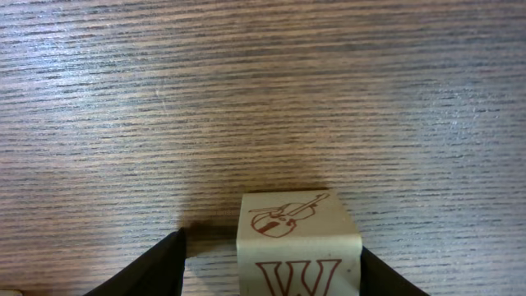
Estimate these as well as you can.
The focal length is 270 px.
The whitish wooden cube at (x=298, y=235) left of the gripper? No.
